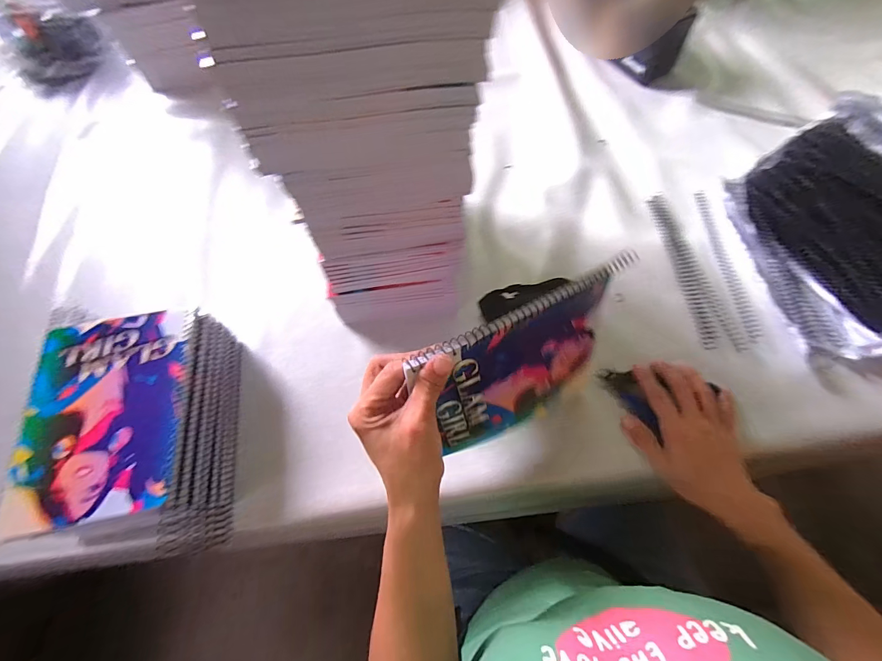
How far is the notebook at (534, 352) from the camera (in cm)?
33.4
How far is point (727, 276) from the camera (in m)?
0.465
